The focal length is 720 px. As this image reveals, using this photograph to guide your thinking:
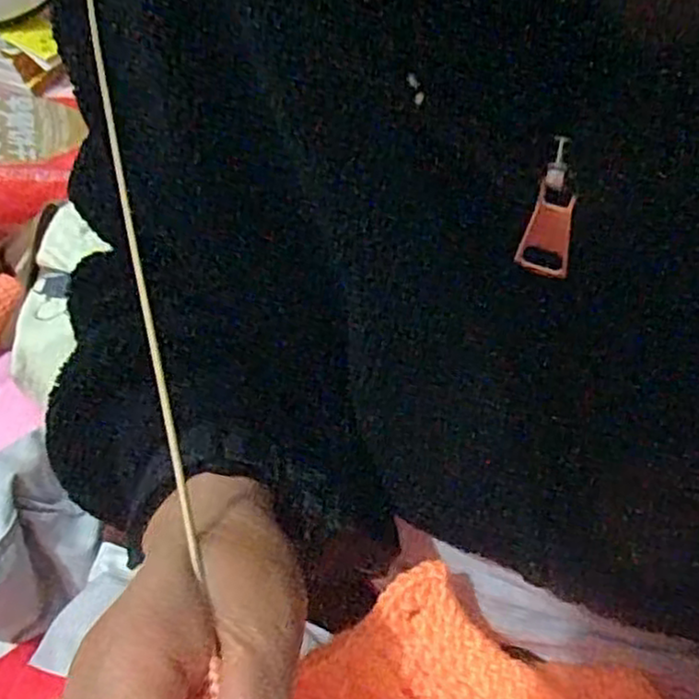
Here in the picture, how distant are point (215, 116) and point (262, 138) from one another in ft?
0.073

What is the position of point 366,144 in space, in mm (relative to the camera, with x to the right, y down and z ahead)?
(8, -93, 336)

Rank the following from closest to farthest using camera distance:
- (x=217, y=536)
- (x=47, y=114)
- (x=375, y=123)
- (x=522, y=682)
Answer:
1. (x=217, y=536)
2. (x=522, y=682)
3. (x=375, y=123)
4. (x=47, y=114)

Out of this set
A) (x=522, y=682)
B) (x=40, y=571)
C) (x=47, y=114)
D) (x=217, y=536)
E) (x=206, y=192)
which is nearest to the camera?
(x=217, y=536)

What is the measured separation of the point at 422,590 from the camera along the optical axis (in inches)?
10.70

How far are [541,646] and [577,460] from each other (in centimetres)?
8.3

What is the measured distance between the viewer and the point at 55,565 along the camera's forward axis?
410 millimetres

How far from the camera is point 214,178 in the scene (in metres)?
0.308

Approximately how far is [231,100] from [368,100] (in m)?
0.063

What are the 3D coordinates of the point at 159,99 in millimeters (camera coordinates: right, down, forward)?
(-74, -97, 295)

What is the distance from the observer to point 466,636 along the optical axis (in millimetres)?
270

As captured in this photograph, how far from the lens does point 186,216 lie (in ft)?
0.982

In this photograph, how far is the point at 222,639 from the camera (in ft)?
0.641

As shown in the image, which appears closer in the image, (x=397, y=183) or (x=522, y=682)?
(x=522, y=682)

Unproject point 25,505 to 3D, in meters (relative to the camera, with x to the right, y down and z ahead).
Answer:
(-0.183, 0.089, 0.411)

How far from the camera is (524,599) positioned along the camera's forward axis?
0.292 m

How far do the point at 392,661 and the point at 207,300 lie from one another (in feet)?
0.522

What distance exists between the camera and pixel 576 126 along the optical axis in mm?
337

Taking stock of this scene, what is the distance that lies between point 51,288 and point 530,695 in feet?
1.590

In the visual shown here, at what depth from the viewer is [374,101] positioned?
0.336 metres

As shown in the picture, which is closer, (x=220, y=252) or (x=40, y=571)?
(x=220, y=252)

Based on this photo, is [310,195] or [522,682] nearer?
[522,682]

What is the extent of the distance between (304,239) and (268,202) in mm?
22
